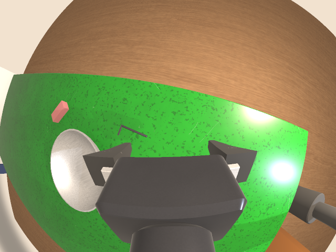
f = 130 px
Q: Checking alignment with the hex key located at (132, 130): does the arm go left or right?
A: Left.
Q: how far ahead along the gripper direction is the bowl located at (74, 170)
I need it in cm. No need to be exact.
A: 5 centimetres.
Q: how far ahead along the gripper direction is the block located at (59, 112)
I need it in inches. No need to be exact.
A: 5 inches.
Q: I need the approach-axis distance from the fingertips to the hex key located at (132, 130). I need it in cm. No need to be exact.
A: 8 centimetres.
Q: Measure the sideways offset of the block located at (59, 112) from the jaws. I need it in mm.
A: Left: 271 millimetres.
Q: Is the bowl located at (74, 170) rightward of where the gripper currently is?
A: No.
